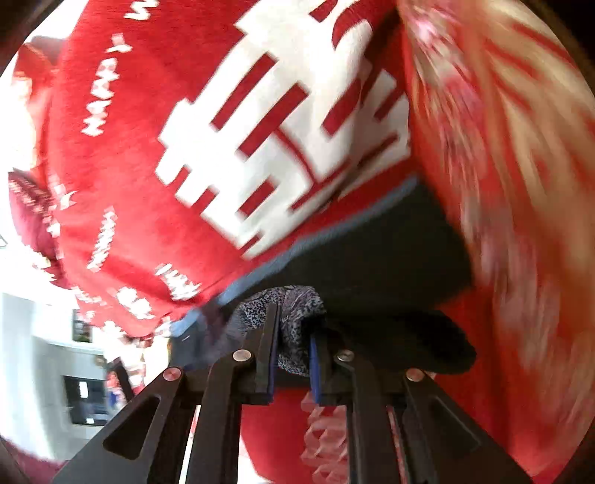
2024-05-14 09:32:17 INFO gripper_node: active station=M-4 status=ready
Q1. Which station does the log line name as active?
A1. The active station is M-4.

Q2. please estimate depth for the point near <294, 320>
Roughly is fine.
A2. 105 mm

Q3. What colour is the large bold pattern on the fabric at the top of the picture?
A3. White

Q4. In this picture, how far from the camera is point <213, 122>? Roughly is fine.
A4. 225 mm

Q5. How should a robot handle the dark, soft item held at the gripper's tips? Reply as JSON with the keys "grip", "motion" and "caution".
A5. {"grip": "pinch a fold of the cloth firmly between both fingers", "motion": "lift slowly and let the loose cloth hang free", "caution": "avoid catching the red fabric underneath"}

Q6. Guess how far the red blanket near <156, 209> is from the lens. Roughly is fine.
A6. 330 mm

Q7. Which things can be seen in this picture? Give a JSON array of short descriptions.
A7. ["black gripper fingers", "dark folded cloth", "speckled grey fabric", "red fabric with white patterns", "red and beige patterned fabric"]

